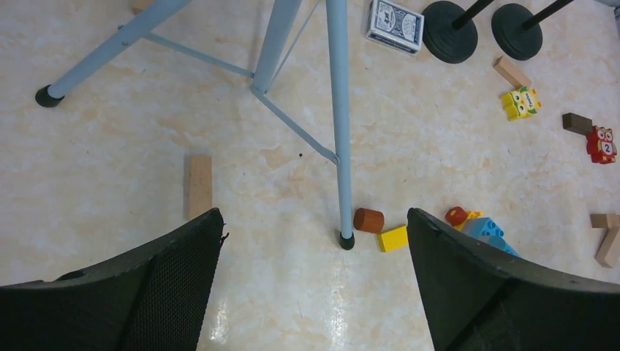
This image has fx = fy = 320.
Laterally, the grey-blue pole at pixel (341, 120) lies away from the gripper tips by 2 centimetres to the right.
The along-axis distance from the fingertips to the grey-blue pole at pixel (341, 120) works out to 12 centimetres.
